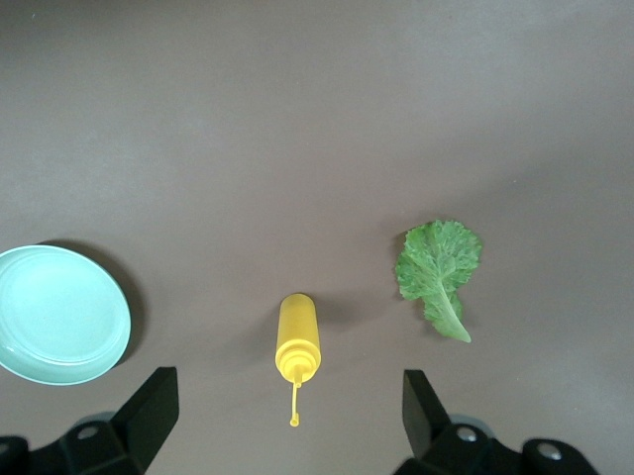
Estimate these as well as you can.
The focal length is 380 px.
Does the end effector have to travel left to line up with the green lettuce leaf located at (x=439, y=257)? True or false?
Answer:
false
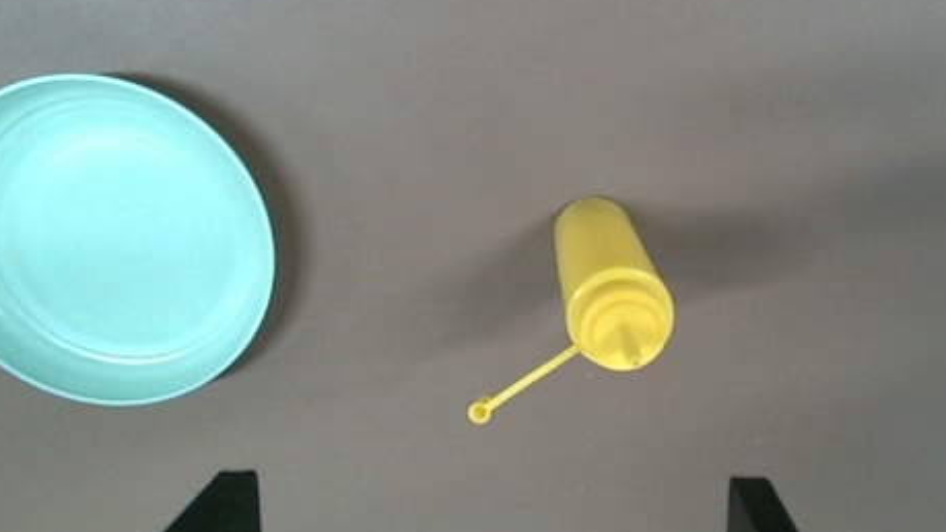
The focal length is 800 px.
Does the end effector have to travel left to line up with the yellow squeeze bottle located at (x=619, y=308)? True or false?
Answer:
false
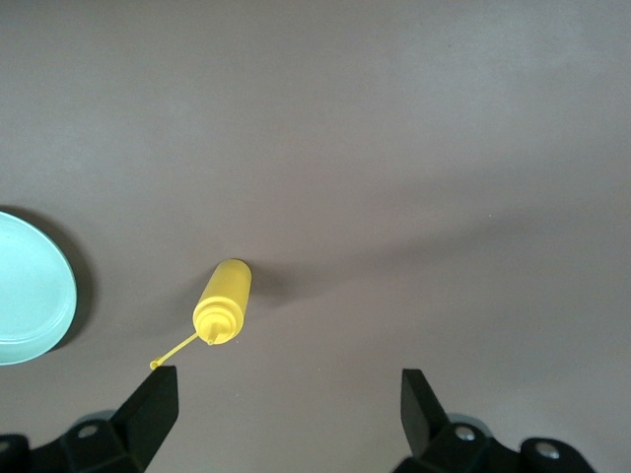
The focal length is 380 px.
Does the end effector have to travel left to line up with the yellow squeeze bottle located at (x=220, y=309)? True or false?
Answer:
true
